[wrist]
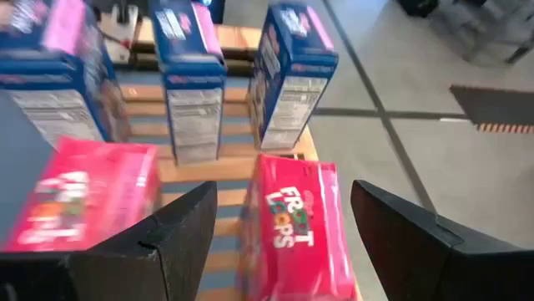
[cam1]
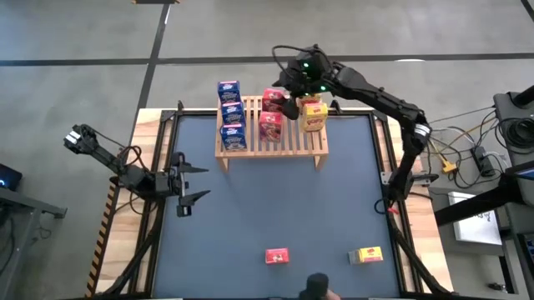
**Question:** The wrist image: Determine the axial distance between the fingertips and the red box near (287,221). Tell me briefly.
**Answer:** Around 8 millimeters forward.

